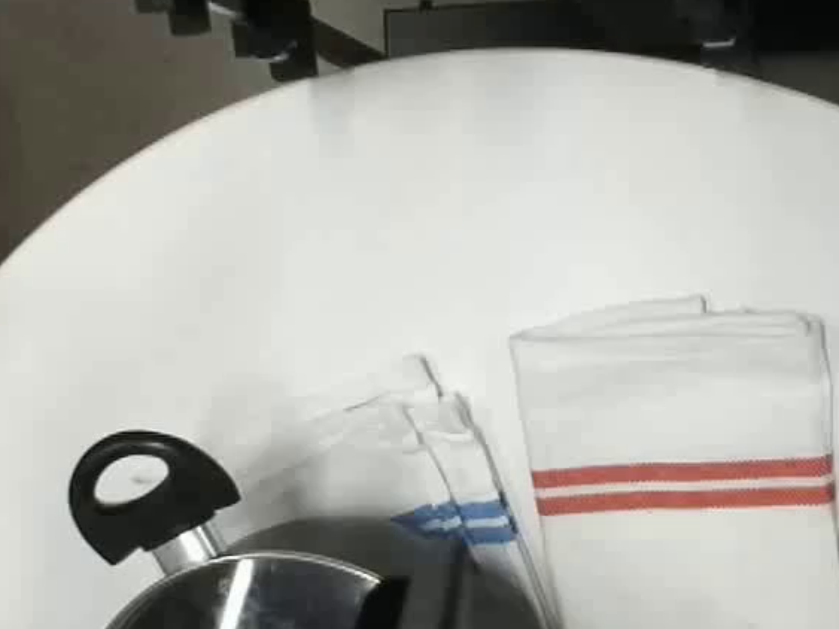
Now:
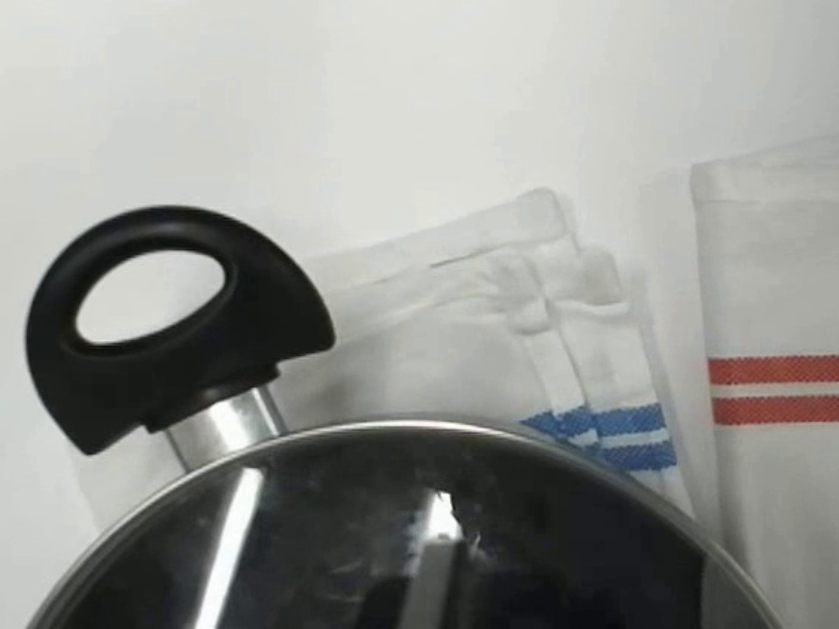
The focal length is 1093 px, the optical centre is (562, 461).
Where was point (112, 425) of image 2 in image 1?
[123, 548]
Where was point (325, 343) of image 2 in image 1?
[234, 498]
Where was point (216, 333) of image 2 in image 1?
[167, 502]
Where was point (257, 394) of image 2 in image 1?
[200, 529]
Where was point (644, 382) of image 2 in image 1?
[489, 484]
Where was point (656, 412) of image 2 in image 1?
[499, 504]
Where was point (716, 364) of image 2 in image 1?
[534, 474]
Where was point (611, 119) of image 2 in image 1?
[457, 304]
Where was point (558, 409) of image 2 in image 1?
[434, 502]
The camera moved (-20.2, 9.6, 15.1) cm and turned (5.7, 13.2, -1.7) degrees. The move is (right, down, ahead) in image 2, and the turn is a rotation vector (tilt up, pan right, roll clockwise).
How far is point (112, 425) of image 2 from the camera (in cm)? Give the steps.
In image 1: (123, 548)
Lens distortion: small
Without the rotation = (123, 548) rotated by (-5.7, -13.2, 1.7) degrees = (-219, 659)
Shift in x = -219 − 112 = -331 px
Pixels from centre = -219 − 562 = -781 px
Depth = (focal length × move right − pixels from centre × move ahead) ÷ shift = (1093 × (-20.2) − (-781) × 15.1) ÷ (-331) = (-22078.6 − (-11793.1)) ÷ (-331) = -10285.5 ÷ (-331) = 31.1 cm
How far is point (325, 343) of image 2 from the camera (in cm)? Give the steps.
In image 1: (234, 498)
Lens distortion: small
Without the rotation = (234, 498) rotated by (-5.7, -13.2, 1.7) degrees = (-74, 603)
Shift in x = -74 − 325 = -399 px
Pixels from centre = -74 − 562 = -636 px
Depth = (focal length × move right − pixels from centre × move ahead) ÷ shift = (1093 × (-20.2) − (-636) × 15.1) ÷ (-399) = (-22078.6 − (-9603.6)) ÷ (-399) = -12475 ÷ (-399) = 31.3 cm
